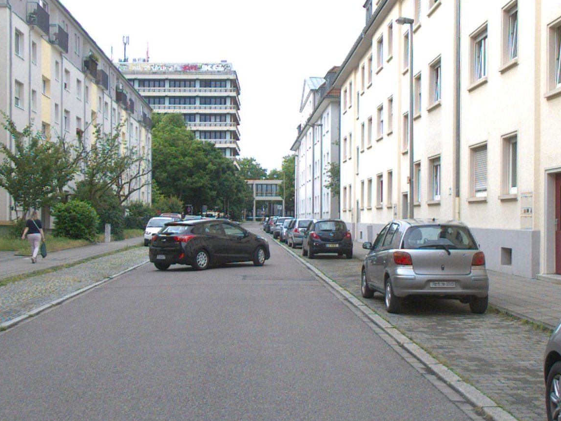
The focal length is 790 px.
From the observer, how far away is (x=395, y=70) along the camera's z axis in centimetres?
3352

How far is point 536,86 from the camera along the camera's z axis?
17.8 meters

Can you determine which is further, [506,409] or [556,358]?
[506,409]

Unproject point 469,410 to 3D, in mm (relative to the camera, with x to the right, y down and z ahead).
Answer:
(1569, 1582, 6556)

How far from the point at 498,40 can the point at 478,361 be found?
13.6 metres

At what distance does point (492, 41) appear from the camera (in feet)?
69.0

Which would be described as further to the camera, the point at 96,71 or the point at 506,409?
the point at 96,71

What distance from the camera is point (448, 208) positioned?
24587mm

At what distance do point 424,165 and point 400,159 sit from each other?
193 inches

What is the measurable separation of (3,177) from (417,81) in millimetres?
23704

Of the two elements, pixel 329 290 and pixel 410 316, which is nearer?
pixel 410 316

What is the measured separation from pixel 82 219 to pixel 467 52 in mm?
22140

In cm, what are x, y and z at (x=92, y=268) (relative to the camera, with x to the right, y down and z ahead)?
(-588, 174, 2454)

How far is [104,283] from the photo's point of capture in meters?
19.1

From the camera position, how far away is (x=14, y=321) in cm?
1206

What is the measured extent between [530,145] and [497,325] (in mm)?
7660

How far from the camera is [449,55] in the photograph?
969 inches

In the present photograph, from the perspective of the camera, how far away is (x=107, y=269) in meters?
24.3

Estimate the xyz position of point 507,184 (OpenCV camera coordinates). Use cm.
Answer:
(573, -63, 2004)

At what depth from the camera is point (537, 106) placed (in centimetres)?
1781

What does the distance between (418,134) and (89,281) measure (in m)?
14.3

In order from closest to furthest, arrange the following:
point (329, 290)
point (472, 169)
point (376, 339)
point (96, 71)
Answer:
point (376, 339)
point (329, 290)
point (472, 169)
point (96, 71)

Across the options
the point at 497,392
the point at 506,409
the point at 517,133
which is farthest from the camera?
the point at 517,133
